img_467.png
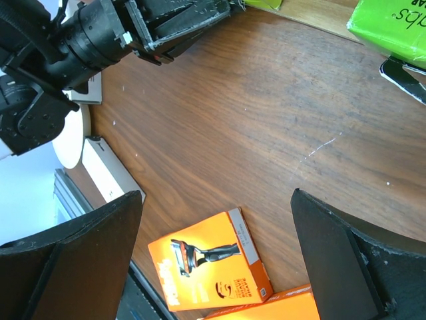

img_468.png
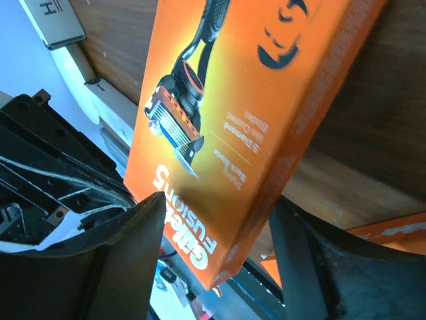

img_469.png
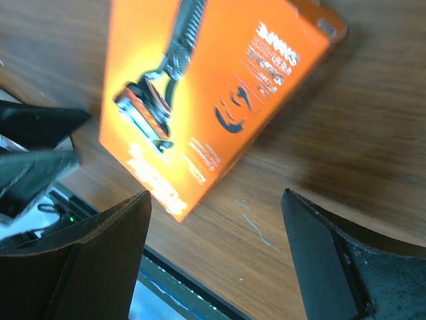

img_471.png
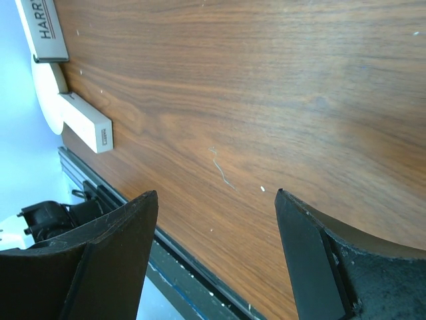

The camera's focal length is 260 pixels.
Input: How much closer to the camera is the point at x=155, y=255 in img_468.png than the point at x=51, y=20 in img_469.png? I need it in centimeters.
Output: 9.4 centimeters.
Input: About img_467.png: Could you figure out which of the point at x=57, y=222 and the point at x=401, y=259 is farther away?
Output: The point at x=57, y=222.
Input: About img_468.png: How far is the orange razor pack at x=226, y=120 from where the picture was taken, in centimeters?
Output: Approx. 11.5 centimeters.
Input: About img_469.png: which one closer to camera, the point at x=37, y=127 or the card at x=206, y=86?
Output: The card at x=206, y=86.
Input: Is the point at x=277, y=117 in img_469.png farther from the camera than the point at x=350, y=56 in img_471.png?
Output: No.
